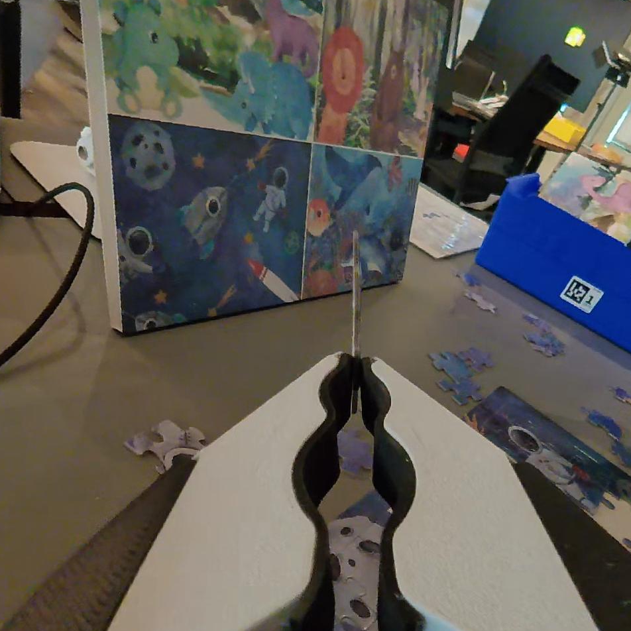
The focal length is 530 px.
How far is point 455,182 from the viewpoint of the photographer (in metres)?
2.396

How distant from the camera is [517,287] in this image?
0.664 m

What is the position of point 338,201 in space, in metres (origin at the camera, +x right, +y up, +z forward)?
(0.020, 0.083, 0.432)

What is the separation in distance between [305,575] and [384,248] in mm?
442

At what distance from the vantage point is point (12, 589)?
0.175 metres

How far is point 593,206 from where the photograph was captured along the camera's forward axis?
76.2 cm

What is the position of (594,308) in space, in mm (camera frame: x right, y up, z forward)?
(334, 7, 619)

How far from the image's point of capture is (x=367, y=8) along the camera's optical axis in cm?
40.5

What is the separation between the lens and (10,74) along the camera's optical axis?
1867 millimetres

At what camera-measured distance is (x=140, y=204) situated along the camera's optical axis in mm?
305

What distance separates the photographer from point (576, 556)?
0.228 ft

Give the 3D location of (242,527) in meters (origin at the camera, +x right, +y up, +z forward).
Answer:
(-0.011, -0.033, 0.079)

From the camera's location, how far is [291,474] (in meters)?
0.090
